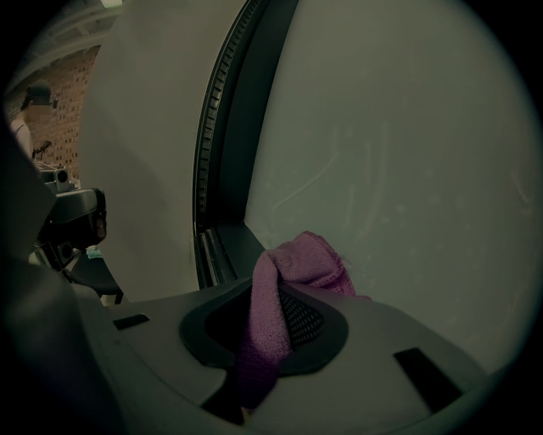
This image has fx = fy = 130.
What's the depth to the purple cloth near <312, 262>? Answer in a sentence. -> It's about 101mm away.
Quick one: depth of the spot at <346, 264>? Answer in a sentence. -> I'd say 94mm.
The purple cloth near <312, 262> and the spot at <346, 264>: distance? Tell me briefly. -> Straight line: 29mm.
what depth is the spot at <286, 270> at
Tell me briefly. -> Approximately 101mm.
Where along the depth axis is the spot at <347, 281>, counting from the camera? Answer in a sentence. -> The spot at <347, 281> sits about 96mm away.
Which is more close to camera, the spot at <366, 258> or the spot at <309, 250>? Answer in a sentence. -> The spot at <366, 258> is closer.
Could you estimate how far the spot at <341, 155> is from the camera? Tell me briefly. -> 85mm, roughly.
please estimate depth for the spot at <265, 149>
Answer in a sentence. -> It's about 171mm away.
